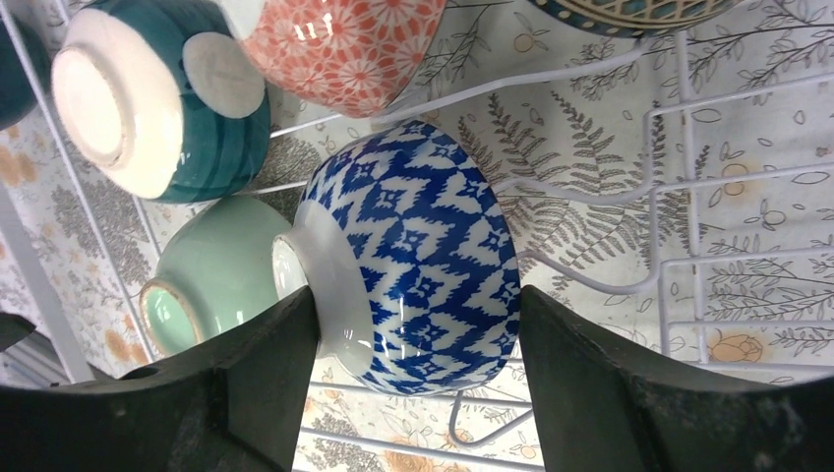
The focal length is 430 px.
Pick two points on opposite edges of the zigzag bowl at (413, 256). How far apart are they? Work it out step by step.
Actual size ≈ 9.6 cm
Edges: (342, 148), (452, 391)
Size in the image = √((452 - 342)² + (391 - 148)²) = 267 px
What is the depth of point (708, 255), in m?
0.189
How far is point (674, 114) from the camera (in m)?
0.178
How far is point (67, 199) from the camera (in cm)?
41.1
